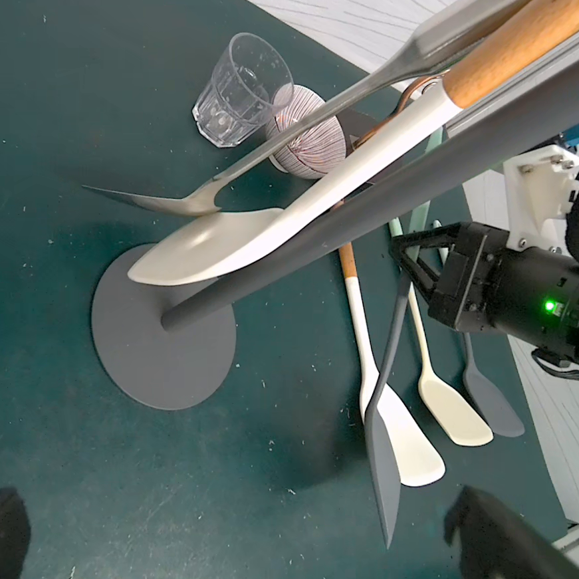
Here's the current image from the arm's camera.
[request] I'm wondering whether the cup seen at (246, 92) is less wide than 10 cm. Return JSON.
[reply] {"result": true}
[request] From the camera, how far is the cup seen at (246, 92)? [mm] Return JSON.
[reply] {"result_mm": 435}
